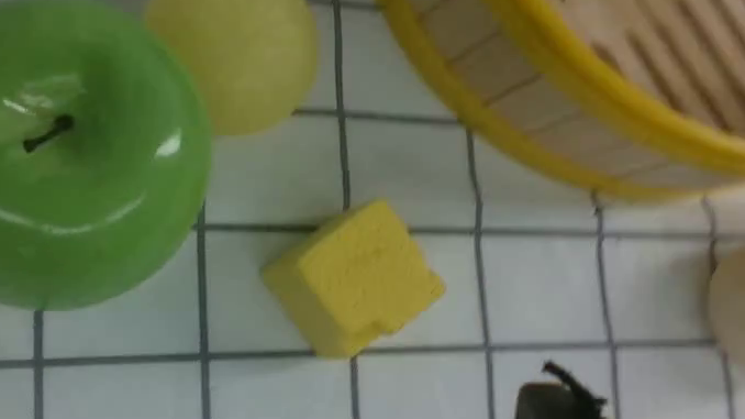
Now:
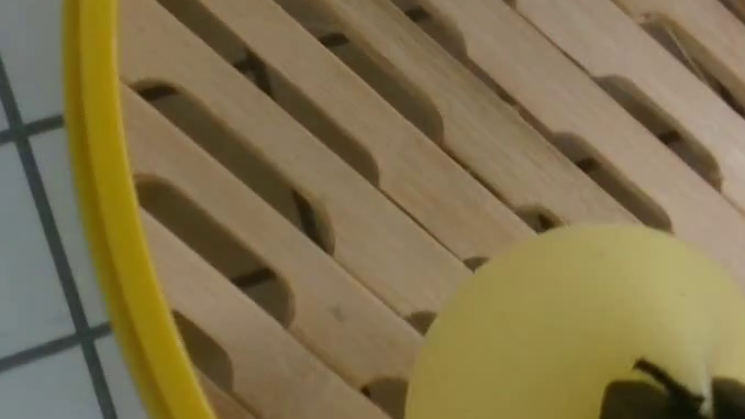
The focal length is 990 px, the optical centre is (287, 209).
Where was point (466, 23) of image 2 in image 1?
out of view
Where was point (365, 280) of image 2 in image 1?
out of view
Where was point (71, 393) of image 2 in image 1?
out of view
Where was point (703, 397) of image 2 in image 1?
on the gripper
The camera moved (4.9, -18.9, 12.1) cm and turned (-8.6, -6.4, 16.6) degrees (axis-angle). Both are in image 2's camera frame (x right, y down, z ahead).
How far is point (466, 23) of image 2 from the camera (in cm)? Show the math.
In image 1: out of view, so can't triangulate
Depth ≈ 18.5 cm
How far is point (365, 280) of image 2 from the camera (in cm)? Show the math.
In image 1: out of view, so can't triangulate
Depth ≈ 17.5 cm
